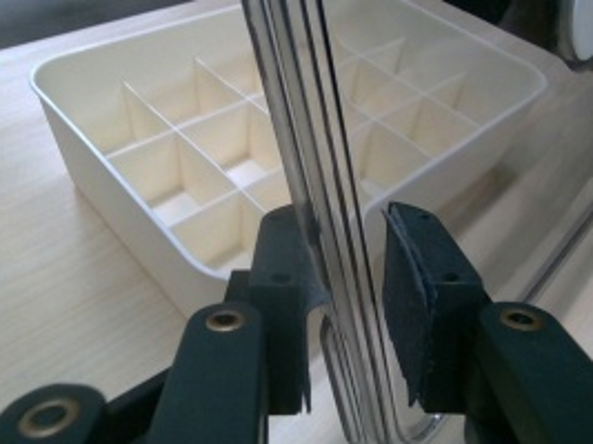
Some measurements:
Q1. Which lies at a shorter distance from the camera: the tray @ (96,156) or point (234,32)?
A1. the tray @ (96,156)

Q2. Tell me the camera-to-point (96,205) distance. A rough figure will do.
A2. 295 mm

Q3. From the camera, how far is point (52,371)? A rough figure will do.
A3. 237 mm

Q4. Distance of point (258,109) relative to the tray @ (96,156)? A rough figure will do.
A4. 119 mm

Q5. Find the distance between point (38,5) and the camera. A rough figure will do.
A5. 1701 mm

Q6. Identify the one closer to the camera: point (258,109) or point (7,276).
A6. point (7,276)

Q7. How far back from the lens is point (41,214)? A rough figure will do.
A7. 299 mm

